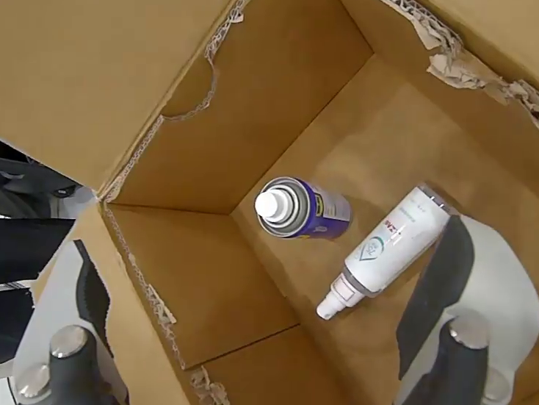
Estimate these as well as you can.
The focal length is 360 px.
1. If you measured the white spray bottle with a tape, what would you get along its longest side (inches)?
5.4
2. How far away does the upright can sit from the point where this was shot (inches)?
10.2
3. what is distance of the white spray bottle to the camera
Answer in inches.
10.6
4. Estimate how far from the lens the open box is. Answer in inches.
10.5
